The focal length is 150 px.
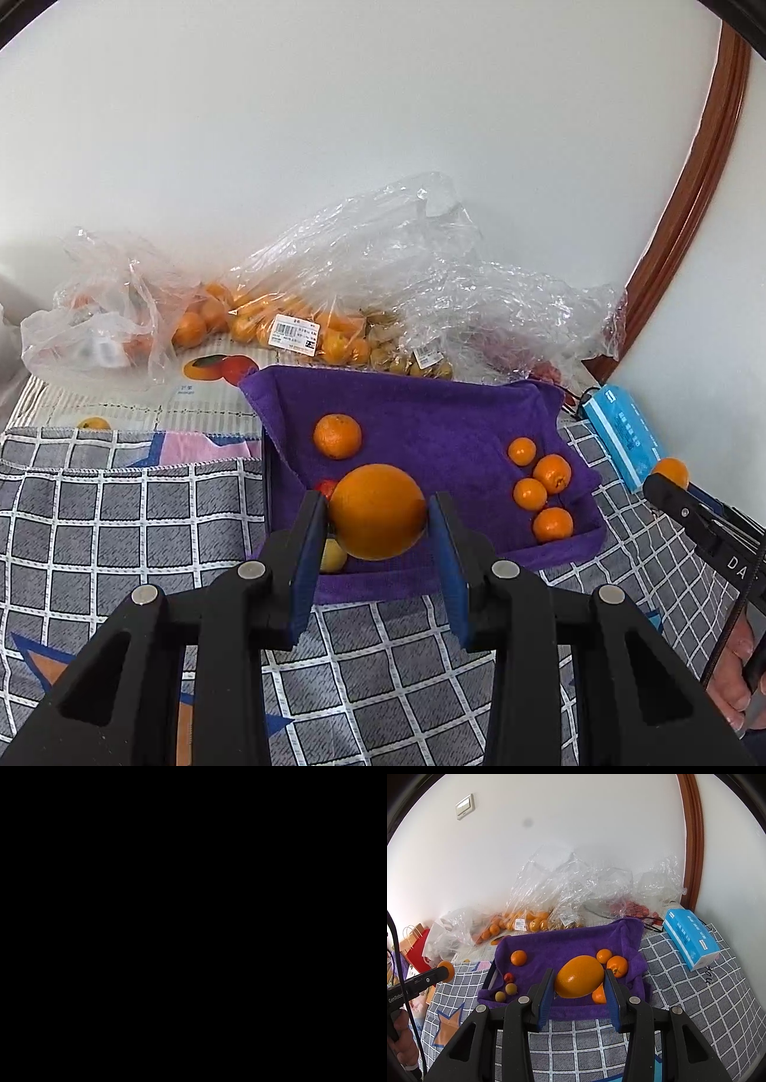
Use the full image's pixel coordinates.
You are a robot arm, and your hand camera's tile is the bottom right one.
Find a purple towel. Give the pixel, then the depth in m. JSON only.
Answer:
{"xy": [552, 944], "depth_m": 0.377}

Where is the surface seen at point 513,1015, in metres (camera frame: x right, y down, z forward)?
(-0.034, 0.041, 0.061)

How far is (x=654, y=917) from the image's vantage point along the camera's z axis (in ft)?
1.247

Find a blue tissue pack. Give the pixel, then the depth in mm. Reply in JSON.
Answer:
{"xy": [691, 938], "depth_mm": 241}

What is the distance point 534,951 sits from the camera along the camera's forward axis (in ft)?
1.217

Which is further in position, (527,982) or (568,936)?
(568,936)

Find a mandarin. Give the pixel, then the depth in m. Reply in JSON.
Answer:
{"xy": [518, 958], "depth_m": 0.325}

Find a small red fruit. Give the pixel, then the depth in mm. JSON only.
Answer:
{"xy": [508, 977], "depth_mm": 294}

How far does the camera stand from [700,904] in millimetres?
421

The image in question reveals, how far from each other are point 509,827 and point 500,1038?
567 mm

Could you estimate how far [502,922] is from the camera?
0.478m

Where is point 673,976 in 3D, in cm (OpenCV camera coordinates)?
(19.2, 8.3, 24.3)

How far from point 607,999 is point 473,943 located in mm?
491

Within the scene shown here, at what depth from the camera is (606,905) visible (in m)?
0.372

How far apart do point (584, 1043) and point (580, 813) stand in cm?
55.9

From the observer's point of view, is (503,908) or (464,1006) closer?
(464,1006)

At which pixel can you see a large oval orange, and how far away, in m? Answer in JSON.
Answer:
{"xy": [580, 979], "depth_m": 0.102}

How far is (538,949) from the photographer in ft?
1.225

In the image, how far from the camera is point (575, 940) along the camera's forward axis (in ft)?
1.224

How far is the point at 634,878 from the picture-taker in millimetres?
440

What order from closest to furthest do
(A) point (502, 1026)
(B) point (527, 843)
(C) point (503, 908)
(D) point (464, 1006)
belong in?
(A) point (502, 1026) → (D) point (464, 1006) → (B) point (527, 843) → (C) point (503, 908)

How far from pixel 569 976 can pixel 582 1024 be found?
17.3cm
